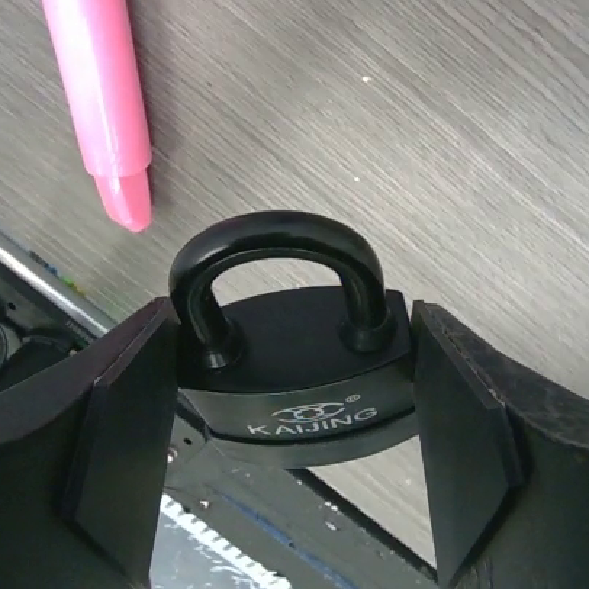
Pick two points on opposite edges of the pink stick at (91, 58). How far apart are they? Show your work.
True span: about 3.1 cm
Opposite edges: (59, 66), (133, 49)
Apparent span = sqrt((133 - 59)^2 + (66 - 49)^2) = 76 px
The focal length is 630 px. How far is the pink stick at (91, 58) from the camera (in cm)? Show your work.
Distance = focal length * true span / apparent span = 630 * 3.1 / 76 = 25.7 cm
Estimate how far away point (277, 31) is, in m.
0.26
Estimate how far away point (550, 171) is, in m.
0.25
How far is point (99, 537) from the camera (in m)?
0.09
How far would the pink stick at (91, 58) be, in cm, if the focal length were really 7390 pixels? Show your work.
Distance = focal length * true span / apparent span = 7390 * 3.1 / 76 = 301.4 cm
